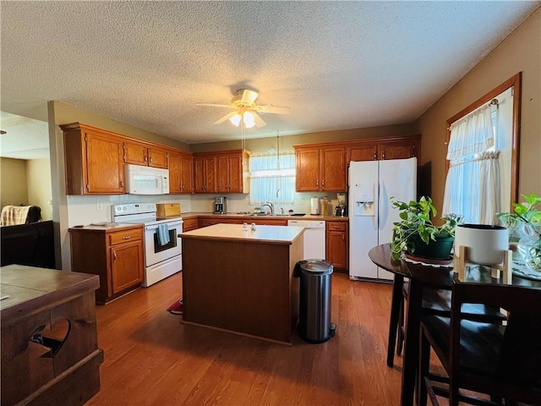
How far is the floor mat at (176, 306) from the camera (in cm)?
269.1
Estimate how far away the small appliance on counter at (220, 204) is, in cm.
509.8
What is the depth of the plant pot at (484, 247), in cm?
103.8
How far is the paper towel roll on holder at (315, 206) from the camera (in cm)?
436.3
